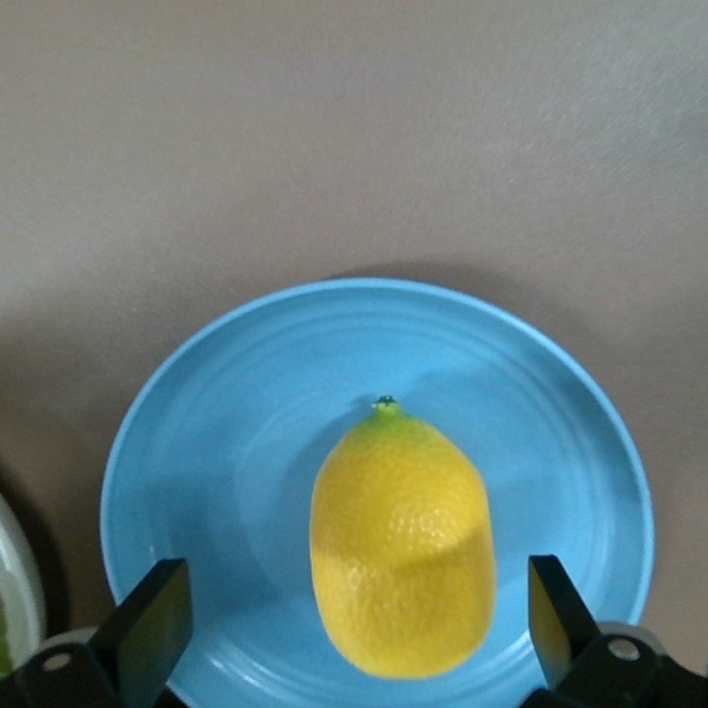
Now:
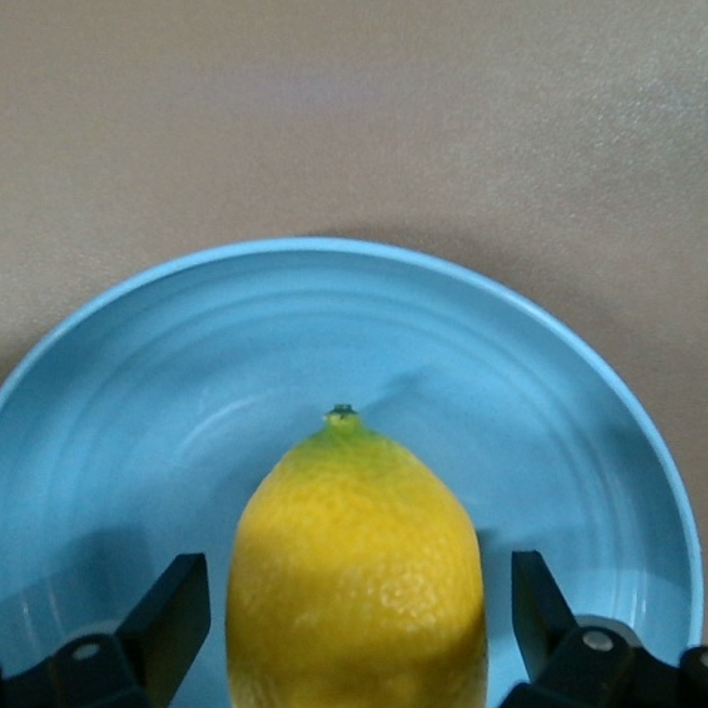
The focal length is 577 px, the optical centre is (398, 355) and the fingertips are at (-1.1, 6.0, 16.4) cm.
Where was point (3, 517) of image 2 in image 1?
[137, 484]
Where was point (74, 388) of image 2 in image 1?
[185, 390]
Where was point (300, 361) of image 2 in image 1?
[351, 364]
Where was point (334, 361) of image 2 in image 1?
[376, 363]
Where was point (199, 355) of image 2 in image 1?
[275, 363]
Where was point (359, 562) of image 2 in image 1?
[405, 502]
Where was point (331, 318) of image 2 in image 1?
[373, 332]
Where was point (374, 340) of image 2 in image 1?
[406, 347]
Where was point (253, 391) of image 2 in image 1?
[315, 387]
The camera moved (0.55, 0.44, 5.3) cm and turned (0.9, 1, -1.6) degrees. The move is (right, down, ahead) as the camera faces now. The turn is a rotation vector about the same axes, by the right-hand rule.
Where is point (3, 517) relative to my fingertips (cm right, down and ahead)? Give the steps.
Match in image 1: (137, 484)
Lens distortion: small
Corrected for the turn = (137, 484) rotated by (-0.9, -1, 1.6) degrees = (120, 487)
Disparity in x = 120 − 3 = 117 px
Pixels from centre = 120 − 398 = -278 px
Depth = (focal length × move right − pixels from centre × move ahead) ÷ disparity = (577 × 0.55 − (-278) × 5.3) ÷ 117 = (317.35 − (-1473.4)) ÷ 117 = 1790.75 ÷ 117 = 15.3 cm
Right of the camera = (x − centre x) × depth ÷ focal length = (3 − 398) × 15.3 ÷ 577 = -10.5 cm
Down from the camera = (y − centre y) × depth ÷ focal length = (517 − 355) × 15.3 ÷ 577 = 4.3 cm
From the fingertips = (right, down, depth) − fingertips = (-10.5, 4.3, 15.3) − (-1.1, 6.0, 16.4) = (-9.4, -1.7, -1.1) cm
If I closed now, would that point be between the fingertips? no
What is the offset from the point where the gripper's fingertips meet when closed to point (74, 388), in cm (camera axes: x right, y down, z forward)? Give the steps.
Match in image 1: (185, 390)
Lens distortion: small
Corrected for the turn = (185, 390) rotated by (-0.9, -1, 1.6) degrees = (172, 393)
Disparity in x = 172 − 74 = 98 px
Pixels from centre = 172 − 398 = -226 px
Depth = (focal length × move right − pixels from centre × move ahead) ÷ disparity = (577 × 0.55 − (-226) × 5.3) ÷ 98 = (317.35 − (-1197.8)) ÷ 98 = 1515.15 ÷ 98 = 15.5 cm
Right of the camera = (x − centre x) × depth ÷ focal length = (74 − 398) × 15.5 ÷ 577 = -8.7 cm
Down from the camera = (y − centre y) × depth ÷ focal length = (388 − 355) × 15.5 ÷ 577 = 0.9 cm
From the fingertips = (right, down, depth) − fingertips = (-8.7, 0.9, 15.5) − (-1.1, 6.0, 16.4) = (-7.6, -5.1, -0.9) cm
If I closed now, would that point be between the fingertips? no
